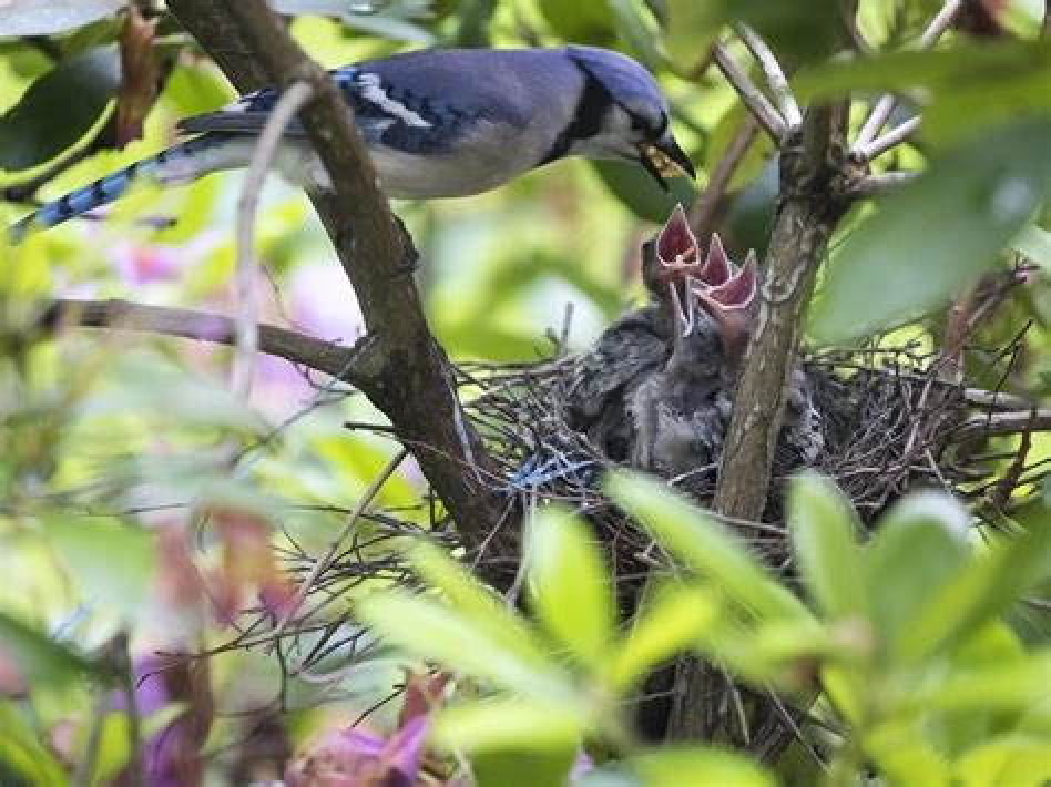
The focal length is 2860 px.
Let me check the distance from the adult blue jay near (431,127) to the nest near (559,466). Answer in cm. The distance of the adult blue jay near (431,127) from the nest near (559,466) is about 19.7 cm.
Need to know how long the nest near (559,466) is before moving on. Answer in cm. Measured end to end, the nest near (559,466) is approximately 31.5 cm.
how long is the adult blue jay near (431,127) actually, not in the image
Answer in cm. The longest visible dimension of the adult blue jay near (431,127) is 28.3 cm.
